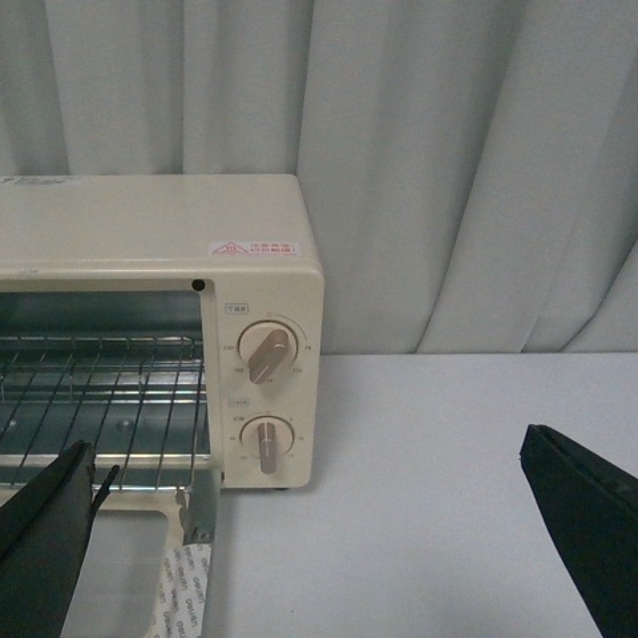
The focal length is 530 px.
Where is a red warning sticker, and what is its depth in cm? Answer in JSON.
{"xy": [219, 249], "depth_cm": 32.1}
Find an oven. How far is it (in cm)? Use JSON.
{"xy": [9, 319], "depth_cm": 50.2}
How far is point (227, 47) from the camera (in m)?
0.408
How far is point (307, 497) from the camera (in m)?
0.417
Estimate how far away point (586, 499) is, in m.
0.083
